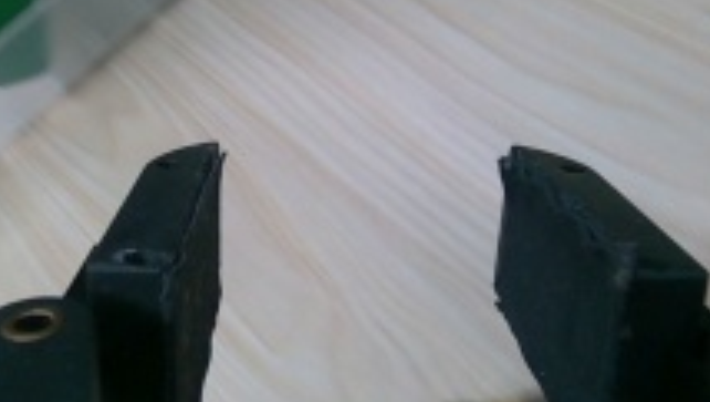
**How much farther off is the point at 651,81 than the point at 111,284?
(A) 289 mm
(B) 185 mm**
B

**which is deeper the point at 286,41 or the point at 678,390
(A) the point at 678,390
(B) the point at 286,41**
B

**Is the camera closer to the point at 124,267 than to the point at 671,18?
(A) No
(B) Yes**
B

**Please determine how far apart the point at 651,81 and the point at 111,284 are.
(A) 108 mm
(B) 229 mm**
B

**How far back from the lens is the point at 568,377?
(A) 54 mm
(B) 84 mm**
B

